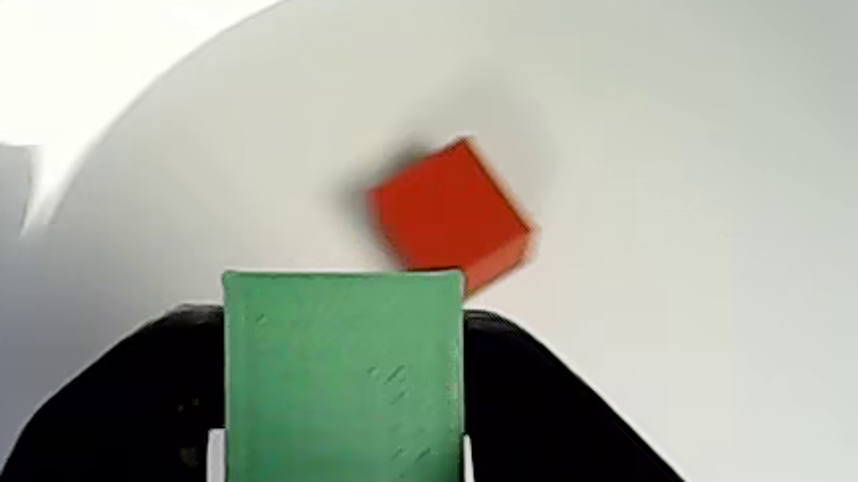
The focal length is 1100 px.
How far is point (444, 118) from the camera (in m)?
0.230
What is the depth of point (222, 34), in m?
0.230
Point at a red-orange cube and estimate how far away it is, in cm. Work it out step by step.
Pixel: (446, 217)
Edges: (412, 165), (489, 281)
Span in the image = √((489 − 412)² + (281 − 165)²) = 139 px
Physical span ≈ 2.7 cm
Depth = focal length × physical span ÷ span in the image = 1100 × 2.7 ÷ 139 = 21.4 cm
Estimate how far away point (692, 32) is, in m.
0.230
